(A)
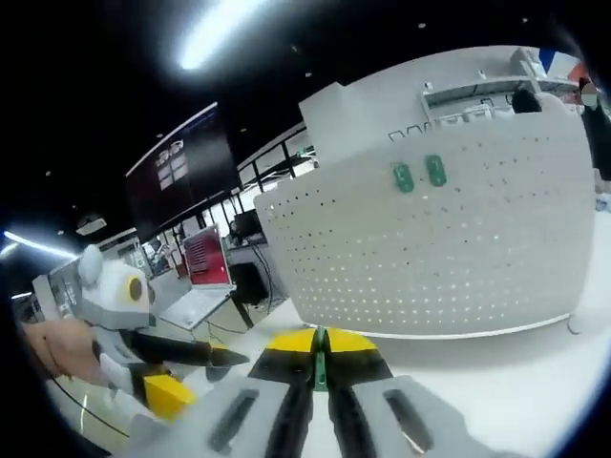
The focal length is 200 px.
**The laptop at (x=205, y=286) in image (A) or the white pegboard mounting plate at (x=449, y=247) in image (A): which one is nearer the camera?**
white pegboard mounting plate

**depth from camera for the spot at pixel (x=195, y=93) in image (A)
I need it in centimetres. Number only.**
161.7

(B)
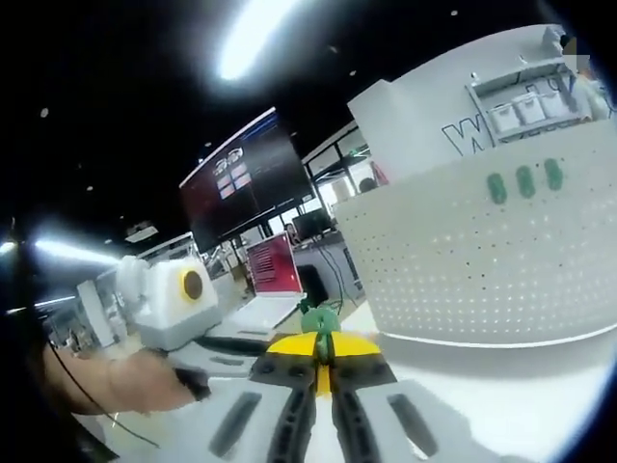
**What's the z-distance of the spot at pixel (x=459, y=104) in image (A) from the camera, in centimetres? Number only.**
160.5

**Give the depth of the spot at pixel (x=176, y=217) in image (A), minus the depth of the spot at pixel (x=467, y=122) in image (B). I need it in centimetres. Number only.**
-110.2

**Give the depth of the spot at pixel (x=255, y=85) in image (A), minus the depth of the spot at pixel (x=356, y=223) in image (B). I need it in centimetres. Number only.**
153.8

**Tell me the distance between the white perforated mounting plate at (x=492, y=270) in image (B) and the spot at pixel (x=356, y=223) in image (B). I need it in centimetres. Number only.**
29.3

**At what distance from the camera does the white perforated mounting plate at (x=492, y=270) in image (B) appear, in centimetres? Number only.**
24.4

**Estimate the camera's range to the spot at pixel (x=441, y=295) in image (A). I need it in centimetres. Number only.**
29.1

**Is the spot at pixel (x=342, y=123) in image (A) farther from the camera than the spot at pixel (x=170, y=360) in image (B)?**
yes

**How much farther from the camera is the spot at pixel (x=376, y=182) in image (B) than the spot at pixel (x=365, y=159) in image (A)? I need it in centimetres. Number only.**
244.8

